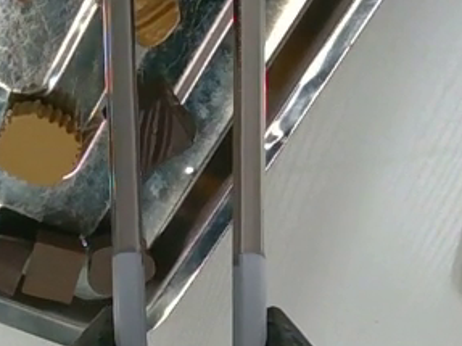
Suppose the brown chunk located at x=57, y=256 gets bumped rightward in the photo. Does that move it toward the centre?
yes
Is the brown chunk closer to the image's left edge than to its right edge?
yes
